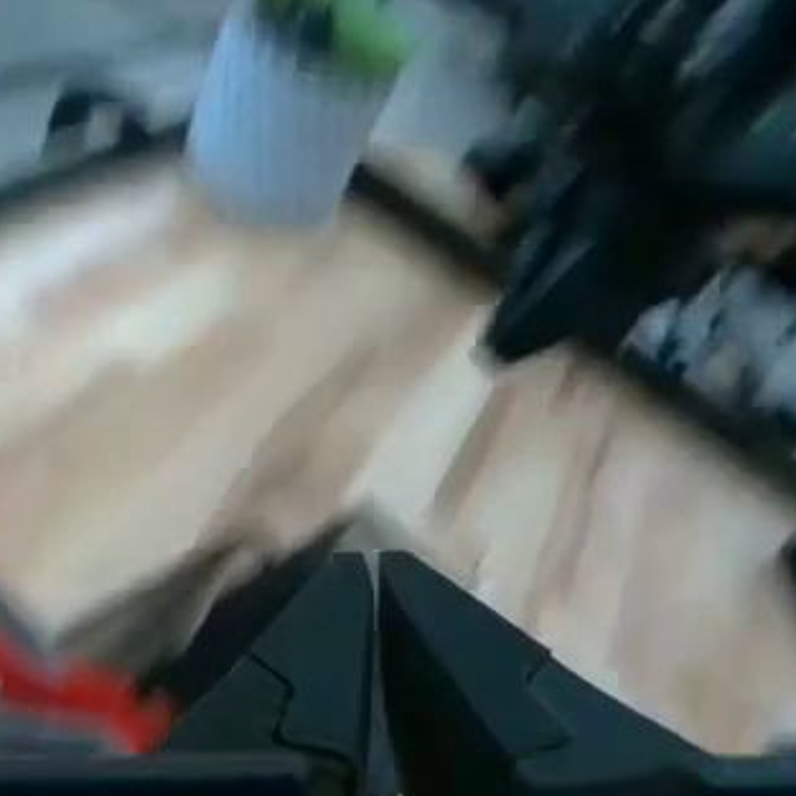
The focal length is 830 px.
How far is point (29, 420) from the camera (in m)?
0.43
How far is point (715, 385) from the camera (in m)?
0.70
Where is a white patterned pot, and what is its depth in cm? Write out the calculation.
Pixel: (283, 118)
Opposite edges: (201, 96), (355, 168)
Apparent size = √((355 - 201)² + (168 - 96)²) = 170 px
True size ≈ 12.6 cm
Distance = focal length × true size / apparent size = 830 × 12.6 / 170 = 61.5 cm
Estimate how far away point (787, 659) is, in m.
0.53
